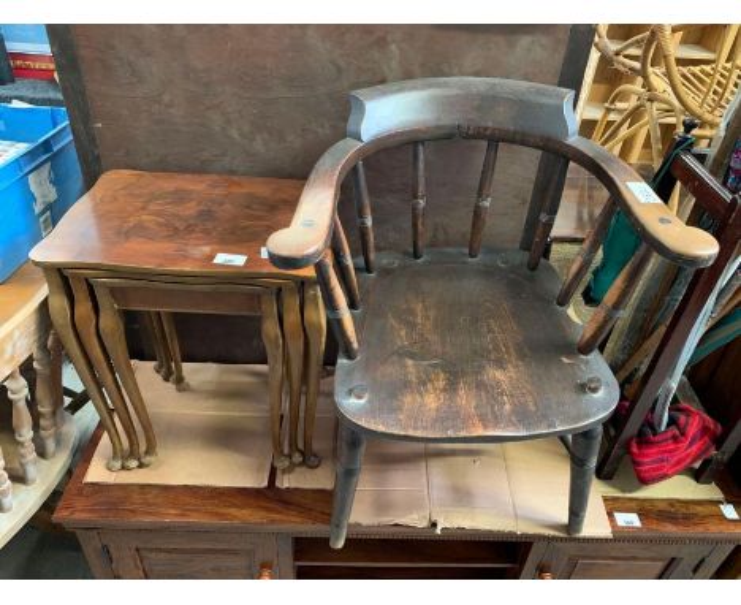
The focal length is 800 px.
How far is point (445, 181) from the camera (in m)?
1.525
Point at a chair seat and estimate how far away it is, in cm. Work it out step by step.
Position in the image: (469, 353)
Edges: (358, 334), (611, 376)
Size in pixels = √((611 - 358)² + (376 - 334)²) = 256 px
Actual size ≈ 40.9 cm
Distance from the camera = focal length × actual size / size in pixels = 800 × 40.9 / 256 = 127.8 cm
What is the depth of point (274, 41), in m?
1.372
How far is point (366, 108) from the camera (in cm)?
128.1
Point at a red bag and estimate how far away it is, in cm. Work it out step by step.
Position in the image: (673, 444)
Edges: (634, 468), (713, 420)
Size in pixels = √((713 - 634)² + (468 - 420)²) = 92 px
Actual size ≈ 16.3 cm
Distance from the camera = focal length × actual size / size in pixels = 800 × 16.3 / 92 = 141.7 cm
